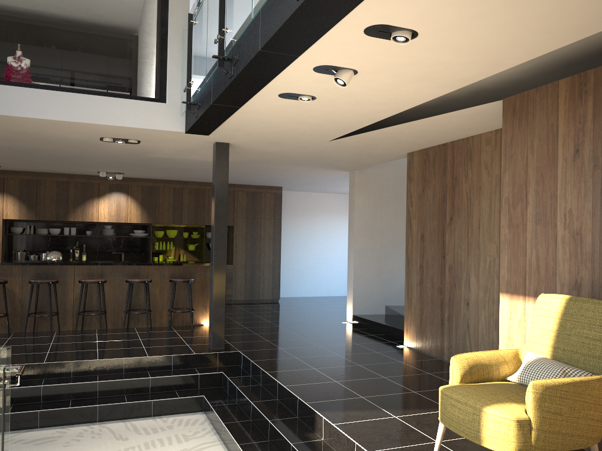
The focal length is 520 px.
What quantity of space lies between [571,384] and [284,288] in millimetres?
10443

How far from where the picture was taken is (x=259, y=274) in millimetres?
12074

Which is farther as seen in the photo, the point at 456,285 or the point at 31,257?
the point at 31,257

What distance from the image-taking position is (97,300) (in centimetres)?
809

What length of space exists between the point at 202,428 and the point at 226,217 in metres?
2.63

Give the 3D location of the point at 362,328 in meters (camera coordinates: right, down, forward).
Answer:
(1.02, 1.71, 8.63)

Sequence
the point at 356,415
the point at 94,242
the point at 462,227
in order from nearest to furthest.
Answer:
the point at 356,415
the point at 462,227
the point at 94,242

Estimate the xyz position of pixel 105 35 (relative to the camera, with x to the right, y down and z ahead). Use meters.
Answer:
(-9.50, -9.25, 25.60)

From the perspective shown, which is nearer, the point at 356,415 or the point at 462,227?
the point at 356,415

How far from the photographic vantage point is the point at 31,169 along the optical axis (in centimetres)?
1002

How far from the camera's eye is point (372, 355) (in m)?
6.62

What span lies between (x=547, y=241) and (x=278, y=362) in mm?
3358

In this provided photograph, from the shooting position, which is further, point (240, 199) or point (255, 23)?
point (240, 199)

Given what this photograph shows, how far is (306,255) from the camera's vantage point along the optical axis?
13.5 metres

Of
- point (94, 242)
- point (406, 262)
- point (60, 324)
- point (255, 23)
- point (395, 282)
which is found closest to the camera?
point (255, 23)

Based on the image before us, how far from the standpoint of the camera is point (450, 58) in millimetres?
3584

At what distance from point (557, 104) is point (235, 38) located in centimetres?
247

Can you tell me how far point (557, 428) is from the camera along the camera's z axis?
2941 millimetres

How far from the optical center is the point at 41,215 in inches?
410

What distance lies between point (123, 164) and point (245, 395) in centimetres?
521

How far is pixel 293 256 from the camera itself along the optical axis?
43.7 feet

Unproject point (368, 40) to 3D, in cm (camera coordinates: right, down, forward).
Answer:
(42, -115, 329)

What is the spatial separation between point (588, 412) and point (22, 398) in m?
5.32
